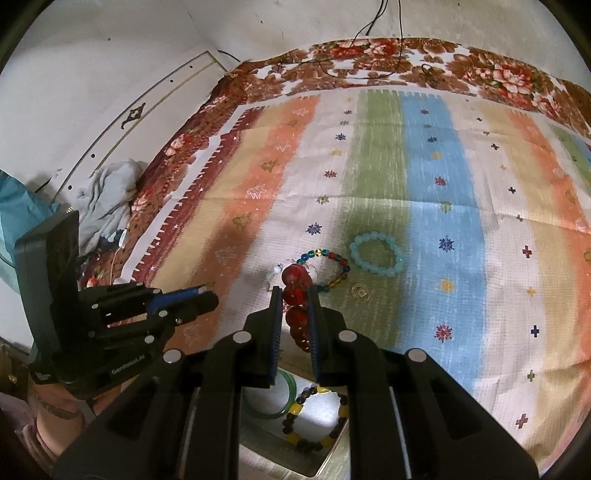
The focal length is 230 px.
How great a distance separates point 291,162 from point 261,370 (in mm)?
414

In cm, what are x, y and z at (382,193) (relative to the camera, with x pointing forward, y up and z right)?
(32.4, 6.9, 13.3)

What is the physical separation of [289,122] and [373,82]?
0.996ft

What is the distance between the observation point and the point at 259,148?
494 mm

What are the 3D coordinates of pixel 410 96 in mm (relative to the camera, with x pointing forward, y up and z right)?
(445, 365, 296)

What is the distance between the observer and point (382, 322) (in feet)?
0.761

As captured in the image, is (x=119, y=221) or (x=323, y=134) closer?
(x=323, y=134)

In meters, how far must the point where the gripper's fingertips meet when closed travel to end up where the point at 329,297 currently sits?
0.151

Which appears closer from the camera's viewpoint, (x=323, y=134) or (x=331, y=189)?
(x=331, y=189)

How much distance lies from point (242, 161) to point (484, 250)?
1.627ft

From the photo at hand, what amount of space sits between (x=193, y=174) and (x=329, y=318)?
0.563 meters

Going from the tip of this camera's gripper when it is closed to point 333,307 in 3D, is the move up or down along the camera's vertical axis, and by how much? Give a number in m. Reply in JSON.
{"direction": "down", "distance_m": 0.046}

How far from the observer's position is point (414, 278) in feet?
0.804

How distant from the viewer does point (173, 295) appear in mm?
161

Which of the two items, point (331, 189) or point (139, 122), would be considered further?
point (139, 122)

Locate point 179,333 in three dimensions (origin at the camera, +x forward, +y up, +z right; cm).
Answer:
(29.3, -14.5, -17.7)

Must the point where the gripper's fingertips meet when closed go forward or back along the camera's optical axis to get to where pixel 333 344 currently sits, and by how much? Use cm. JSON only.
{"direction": "back", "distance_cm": 5.5}

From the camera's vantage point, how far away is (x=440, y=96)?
0.419 meters

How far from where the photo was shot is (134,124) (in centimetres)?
64.8

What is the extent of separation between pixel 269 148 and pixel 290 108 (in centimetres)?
19.1

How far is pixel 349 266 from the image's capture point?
283mm

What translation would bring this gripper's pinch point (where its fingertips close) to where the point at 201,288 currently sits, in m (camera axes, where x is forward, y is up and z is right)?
(0.047, -0.005, -0.080)

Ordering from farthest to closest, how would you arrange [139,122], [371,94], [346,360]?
[139,122] > [371,94] > [346,360]

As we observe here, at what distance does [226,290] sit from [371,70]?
0.770 m

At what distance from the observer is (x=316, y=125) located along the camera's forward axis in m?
0.479

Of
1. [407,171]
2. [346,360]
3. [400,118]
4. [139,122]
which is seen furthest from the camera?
[139,122]

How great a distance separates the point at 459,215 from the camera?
261 mm
